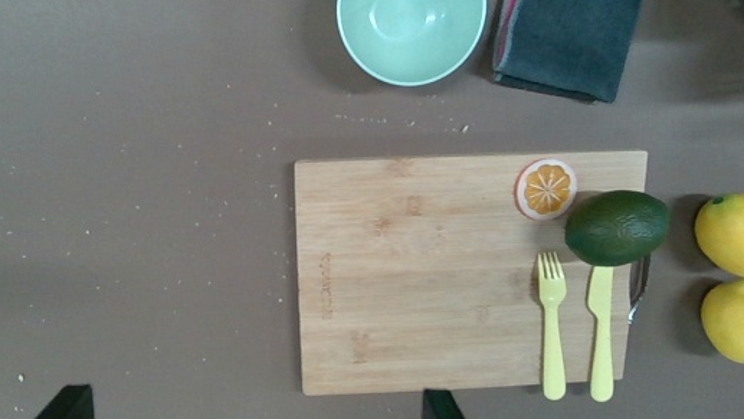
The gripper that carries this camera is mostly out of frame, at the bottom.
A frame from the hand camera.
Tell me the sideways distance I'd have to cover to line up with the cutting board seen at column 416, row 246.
Right by 12.4 centimeters
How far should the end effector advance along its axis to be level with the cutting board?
Approximately 36.0 centimeters
